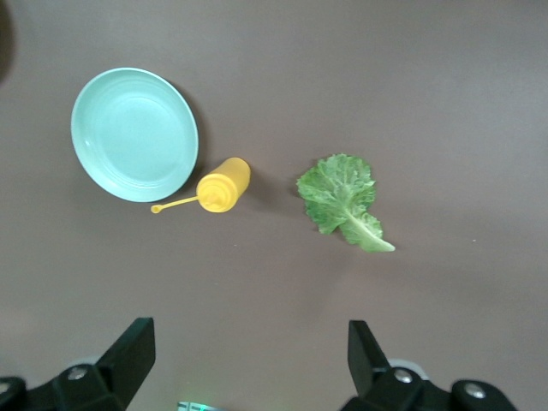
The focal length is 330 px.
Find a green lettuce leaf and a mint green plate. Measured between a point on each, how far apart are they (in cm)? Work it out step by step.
Green lettuce leaf: pixel (336, 188), depth ≈ 49.6 cm
Mint green plate: pixel (134, 130), depth ≈ 51.2 cm
Difference in the image plane ≈ 32.3 cm
Depth difference = 51.2 − 49.6 = 1.6 cm
Straight-line distance = √(difference in the image plane² + depth difference²) = √(32.3² + 1.6²) = 32.3 cm
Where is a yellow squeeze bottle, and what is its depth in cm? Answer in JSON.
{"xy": [219, 190], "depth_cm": 37.8}
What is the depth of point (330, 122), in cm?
48.8
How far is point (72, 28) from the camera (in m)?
0.485
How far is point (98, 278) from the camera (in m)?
0.600
